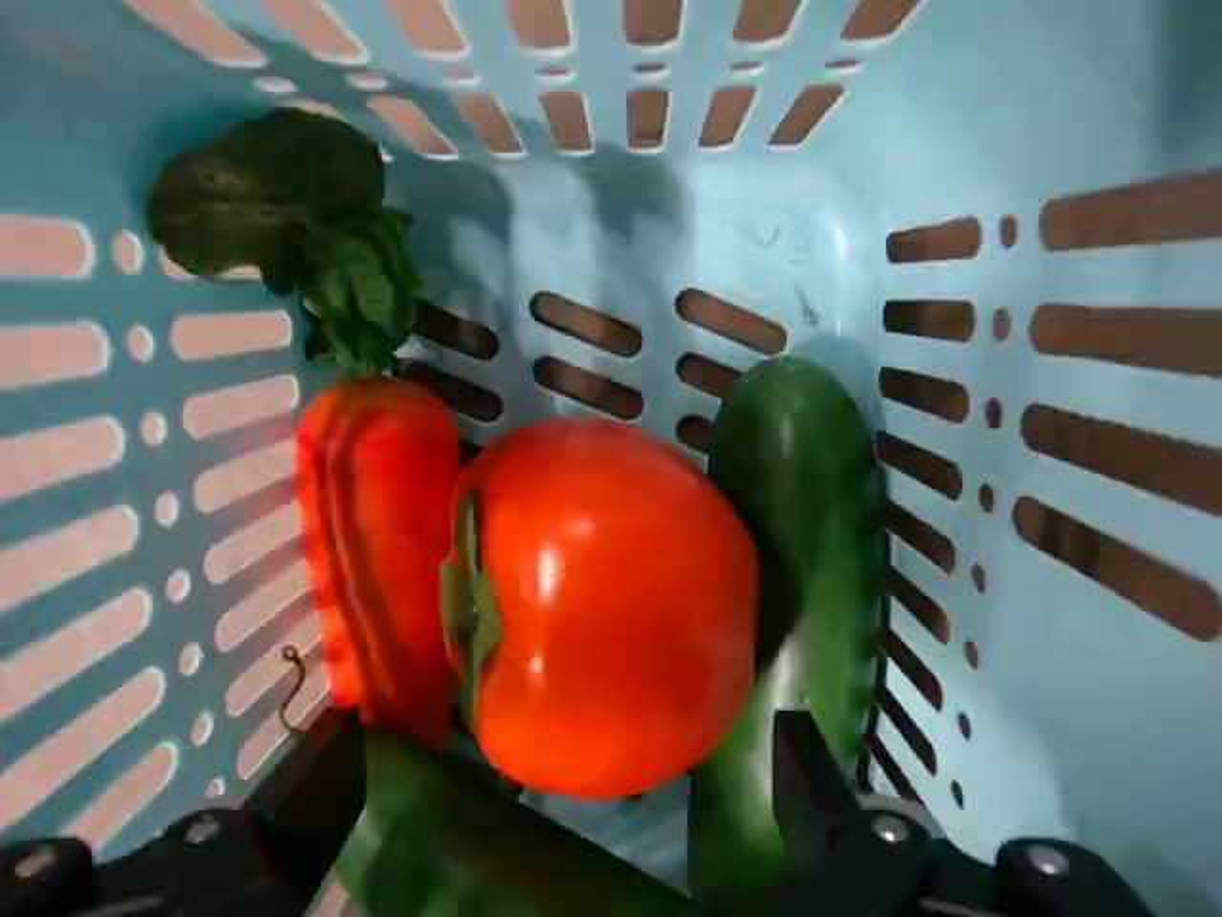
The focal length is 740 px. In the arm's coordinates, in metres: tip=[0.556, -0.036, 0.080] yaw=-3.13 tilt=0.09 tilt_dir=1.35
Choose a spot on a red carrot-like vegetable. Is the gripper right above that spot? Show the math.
Red carrot-like vegetable: at (377, 554)
Spot straight below the gripper: (572, 720)
Error right in the image ≈ -0.052 m
Error up in the image ≈ 0.025 m
Image right, in the arm's axes = (cos(yaw), sin(yaw)) = (cos(-3.13), sin(-3.13)) = (-1.000, -0.012)
Image up, in the arm's axes = (-sin(yaw), cos(yaw)) = (0.012, -1.000)
Move = error right · image right + error up · image up = -0.052 · (-1.000, -0.012) + 0.025 · (0.012, -1.000) = (0.052, -0.024) m
Goal = tip + move = (0.556, -0.036) + (0.052, -0.024) = (0.608, -0.060) m
Length of the move = √(0.052² + (-0.024)²) = 0.057 m
Lined up (within 0.02 m)? 0.057 ≥ 0.02, so no
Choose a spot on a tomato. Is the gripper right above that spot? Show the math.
Tomato: at (608, 602)
Spot straight below the gripper: (572, 720)
Error right in the image ≈ 0.007 m
Error up in the image ≈ 0.027 m
Image right, in the arm's axes = (cos(yaw), sin(yaw)) = (cos(-3.13), sin(-3.13)) = (-1.000, -0.012)
Image up, in the arm's axes = (-sin(yaw), cos(yaw)) = (0.012, -1.000)
Move = error right · image right + error up · image up = 0.007 · (-1.000, -0.012) + 0.027 · (0.012, -1.000) = (-0.007, -0.027) m
Goal = tip + move = (0.556, -0.036) + (-0.007, -0.027) = (0.549, -0.063) m
Length of the move = √((-0.007)² + (-0.027)²) = 0.028 m
Lined up (within 0.02 m)? 0.028 ≥ 0.02, so no
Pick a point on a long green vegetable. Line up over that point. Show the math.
Long green vegetable: at (799, 572)
Spot straight below the gripper: (572, 720)
Error right in the image ≈ 0.053 m
Error up in the image ≈ 0.020 m
Image right, in the arm's axes = (cos(yaw), sin(yaw)) = (cos(-3.13), sin(-3.13)) = (-1.000, -0.012)
Image up, in the arm's axes = (-sin(yaw), cos(yaw)) = (0.012, -1.000)
Move = error right · image right + error up · image up = 0.053 · (-1.000, -0.012) + 0.020 · (0.012, -1.000) = (-0.053, -0.021) m
Goal = tip + move = (0.556, -0.036) + (-0.053, -0.021) = (0.503, -0.057) m
Length of the move = √((-0.053)² + (-0.021)²) = 0.057 m
Lined up already (within 0.02 m)? 0.057 ≥ 0.02, so no
